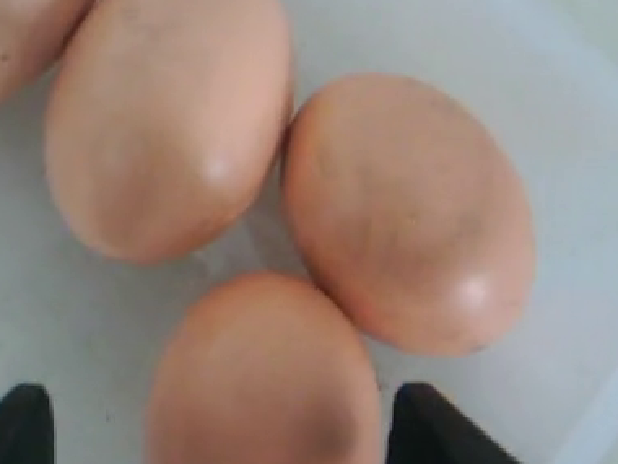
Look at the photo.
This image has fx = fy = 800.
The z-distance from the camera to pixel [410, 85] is 145 mm.
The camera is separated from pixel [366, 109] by 137 mm.
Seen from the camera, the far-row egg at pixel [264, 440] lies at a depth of 126 mm.
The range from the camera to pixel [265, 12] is 138 mm.
